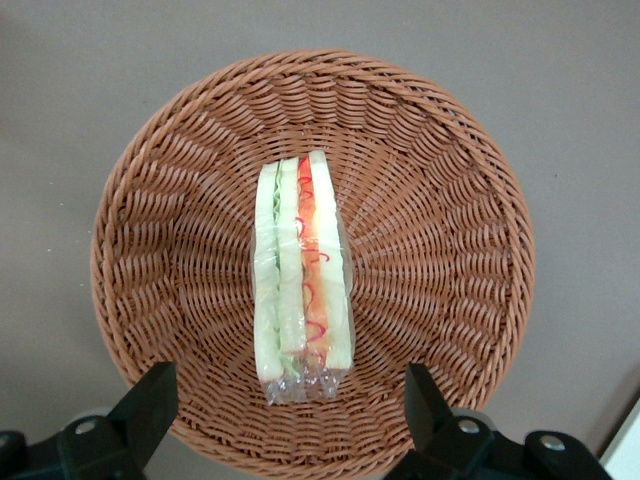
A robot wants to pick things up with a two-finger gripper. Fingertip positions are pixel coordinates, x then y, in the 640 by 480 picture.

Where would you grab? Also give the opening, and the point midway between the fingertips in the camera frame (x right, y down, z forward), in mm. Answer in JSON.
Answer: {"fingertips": [[235, 320], [369, 285]], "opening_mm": 75, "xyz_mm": [-11, 31, 210]}

